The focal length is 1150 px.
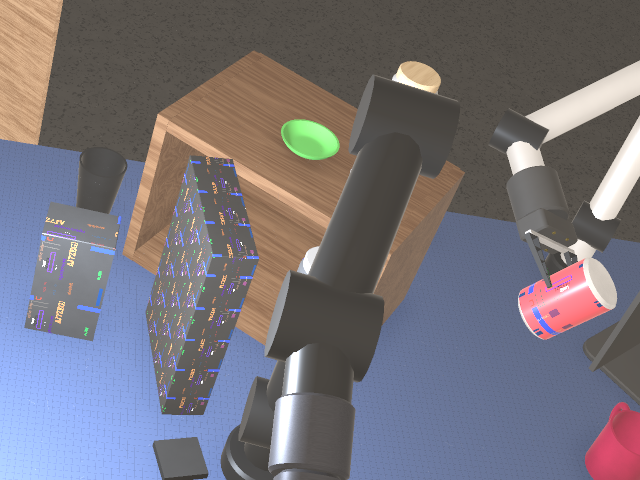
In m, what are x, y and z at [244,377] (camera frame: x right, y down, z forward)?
(-0.100, 0.183, 1.526)

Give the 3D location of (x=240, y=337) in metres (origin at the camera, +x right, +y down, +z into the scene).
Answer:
(-0.109, 0.134, 1.579)

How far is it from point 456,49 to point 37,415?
2739 millimetres

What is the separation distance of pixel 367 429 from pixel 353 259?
0.566 m

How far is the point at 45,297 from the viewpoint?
4.729 feet

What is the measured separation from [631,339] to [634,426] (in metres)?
0.125

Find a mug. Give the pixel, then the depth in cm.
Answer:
(611, 452), 154.2 cm

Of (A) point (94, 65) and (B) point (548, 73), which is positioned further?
(B) point (548, 73)

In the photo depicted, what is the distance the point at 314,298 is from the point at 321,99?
68.3cm

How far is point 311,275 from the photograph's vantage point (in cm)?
101.3

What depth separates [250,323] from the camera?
1.580m

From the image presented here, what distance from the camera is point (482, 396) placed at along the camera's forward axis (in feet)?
5.359

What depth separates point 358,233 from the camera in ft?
3.342

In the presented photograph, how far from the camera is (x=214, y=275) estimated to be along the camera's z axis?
1.287 metres

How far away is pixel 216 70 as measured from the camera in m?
3.337

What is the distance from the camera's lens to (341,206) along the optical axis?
104.3 centimetres

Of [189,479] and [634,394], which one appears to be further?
[634,394]

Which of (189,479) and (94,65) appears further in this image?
(94,65)
